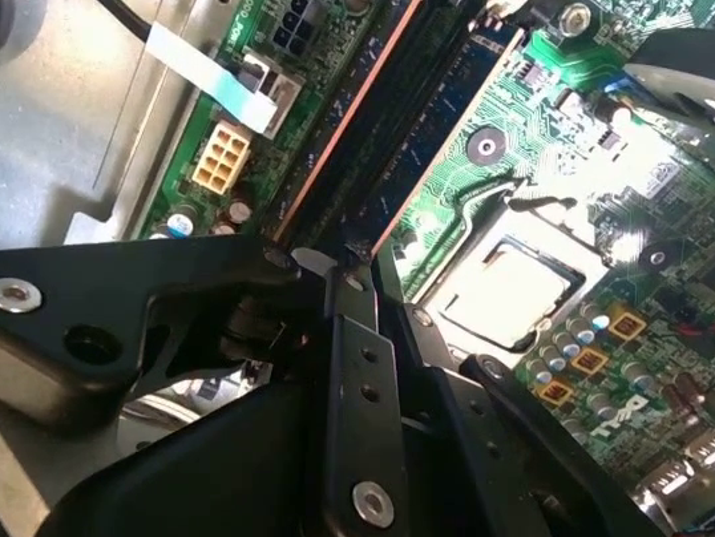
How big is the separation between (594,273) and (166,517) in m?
0.16

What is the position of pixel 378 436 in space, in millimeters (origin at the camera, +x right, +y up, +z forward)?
(3, -24, 75)

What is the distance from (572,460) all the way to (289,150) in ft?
0.36

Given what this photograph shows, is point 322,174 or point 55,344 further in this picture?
point 322,174

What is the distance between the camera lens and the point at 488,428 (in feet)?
0.29

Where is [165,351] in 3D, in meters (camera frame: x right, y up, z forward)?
(-0.034, -0.015, 0.092)

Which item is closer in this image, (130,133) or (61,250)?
(61,250)

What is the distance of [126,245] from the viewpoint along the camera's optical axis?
9.0 centimetres

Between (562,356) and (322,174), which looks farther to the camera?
(562,356)

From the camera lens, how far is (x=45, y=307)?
0.07m

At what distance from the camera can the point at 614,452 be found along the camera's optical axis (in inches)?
9.18

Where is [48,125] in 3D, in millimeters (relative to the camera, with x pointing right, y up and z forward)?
(-101, 47, 168)

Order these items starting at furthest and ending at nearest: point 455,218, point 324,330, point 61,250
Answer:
1. point 455,218
2. point 324,330
3. point 61,250

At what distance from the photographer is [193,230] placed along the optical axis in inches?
6.46

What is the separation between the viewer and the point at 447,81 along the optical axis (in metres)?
0.14

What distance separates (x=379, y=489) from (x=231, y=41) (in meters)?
0.12

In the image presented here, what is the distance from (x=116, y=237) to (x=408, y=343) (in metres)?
0.12

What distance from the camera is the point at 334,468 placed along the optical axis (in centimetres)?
6.5

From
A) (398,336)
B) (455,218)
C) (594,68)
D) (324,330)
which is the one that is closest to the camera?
(324,330)

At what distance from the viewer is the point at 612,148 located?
0.537ft

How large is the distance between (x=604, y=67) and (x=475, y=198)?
50 millimetres

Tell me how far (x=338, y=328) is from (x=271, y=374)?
0.02 meters

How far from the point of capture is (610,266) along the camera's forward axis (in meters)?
0.18
